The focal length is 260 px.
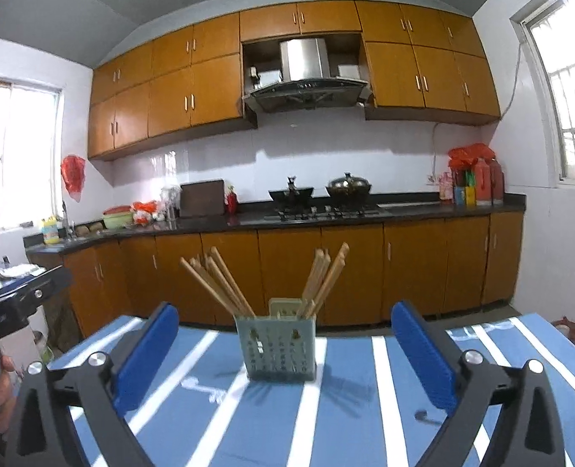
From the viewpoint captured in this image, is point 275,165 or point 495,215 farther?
point 275,165

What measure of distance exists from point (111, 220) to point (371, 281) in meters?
2.201

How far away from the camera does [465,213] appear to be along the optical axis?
138.3cm

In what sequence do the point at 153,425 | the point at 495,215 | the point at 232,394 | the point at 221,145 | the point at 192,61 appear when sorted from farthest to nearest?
the point at 221,145 → the point at 192,61 → the point at 495,215 → the point at 232,394 → the point at 153,425

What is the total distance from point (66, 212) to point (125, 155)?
0.866m

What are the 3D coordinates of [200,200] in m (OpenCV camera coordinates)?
(-0.737, -0.282, 2.112)

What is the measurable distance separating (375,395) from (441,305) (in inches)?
58.49

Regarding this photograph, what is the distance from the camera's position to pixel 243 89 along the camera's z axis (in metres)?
1.616

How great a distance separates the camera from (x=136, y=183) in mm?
2242

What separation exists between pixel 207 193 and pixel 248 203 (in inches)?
14.65

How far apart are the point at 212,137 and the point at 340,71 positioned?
1.243 metres

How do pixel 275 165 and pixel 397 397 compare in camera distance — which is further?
pixel 275 165

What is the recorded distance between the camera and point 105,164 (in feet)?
7.026

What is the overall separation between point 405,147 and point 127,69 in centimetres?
254.7

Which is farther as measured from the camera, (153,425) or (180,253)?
(180,253)

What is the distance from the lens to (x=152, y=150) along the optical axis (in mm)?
2161

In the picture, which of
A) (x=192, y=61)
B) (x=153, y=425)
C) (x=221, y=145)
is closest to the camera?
(x=153, y=425)

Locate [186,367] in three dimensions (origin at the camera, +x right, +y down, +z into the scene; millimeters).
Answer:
(-210, 279, 459)

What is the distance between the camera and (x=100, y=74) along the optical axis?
1699mm

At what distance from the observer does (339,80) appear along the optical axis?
1.440 meters

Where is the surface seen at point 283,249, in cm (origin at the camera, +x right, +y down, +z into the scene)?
(-2.2, 9.8, 156.7)

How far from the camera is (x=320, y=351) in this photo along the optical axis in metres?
0.509

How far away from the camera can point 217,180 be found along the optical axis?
6.870ft
